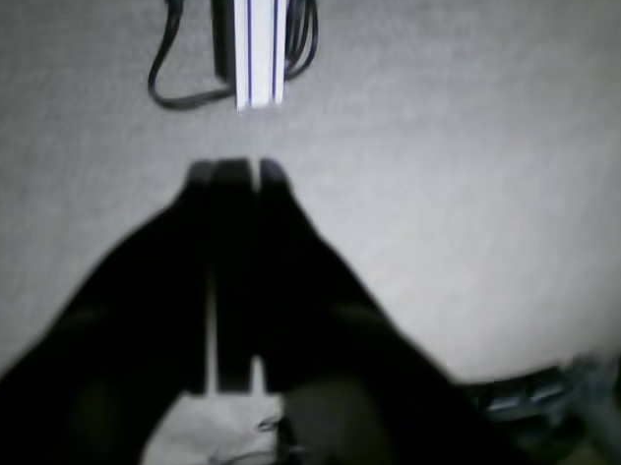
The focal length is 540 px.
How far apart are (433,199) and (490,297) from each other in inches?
13.71

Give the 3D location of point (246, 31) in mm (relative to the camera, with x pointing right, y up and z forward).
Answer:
(-70, 214, 576)

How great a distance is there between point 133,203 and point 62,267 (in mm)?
175

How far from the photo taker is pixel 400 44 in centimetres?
72.9

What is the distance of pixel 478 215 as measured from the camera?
994 millimetres

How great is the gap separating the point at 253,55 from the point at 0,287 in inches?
22.68

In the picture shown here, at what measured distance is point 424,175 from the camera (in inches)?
35.14

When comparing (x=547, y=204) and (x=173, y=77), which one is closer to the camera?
(x=173, y=77)

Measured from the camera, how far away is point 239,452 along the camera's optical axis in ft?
4.09

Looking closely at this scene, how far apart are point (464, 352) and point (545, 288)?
230 mm

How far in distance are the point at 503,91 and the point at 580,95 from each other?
13.6 centimetres

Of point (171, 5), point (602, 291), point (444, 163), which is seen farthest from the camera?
point (602, 291)

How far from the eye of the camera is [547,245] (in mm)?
1104

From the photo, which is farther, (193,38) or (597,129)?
(597,129)

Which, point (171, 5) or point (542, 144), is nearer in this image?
point (171, 5)

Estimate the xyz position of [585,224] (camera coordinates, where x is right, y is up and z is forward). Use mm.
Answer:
(512, 13, 1092)

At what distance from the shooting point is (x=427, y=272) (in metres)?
1.06

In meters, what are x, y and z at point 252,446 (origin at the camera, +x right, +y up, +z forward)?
(-0.141, -0.512, 1.248)

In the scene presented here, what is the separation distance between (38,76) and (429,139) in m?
0.56

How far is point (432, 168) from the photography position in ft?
2.91

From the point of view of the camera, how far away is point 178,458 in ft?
3.92

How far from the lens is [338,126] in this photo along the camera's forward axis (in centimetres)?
78.2

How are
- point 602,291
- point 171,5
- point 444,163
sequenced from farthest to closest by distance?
1. point 602,291
2. point 444,163
3. point 171,5
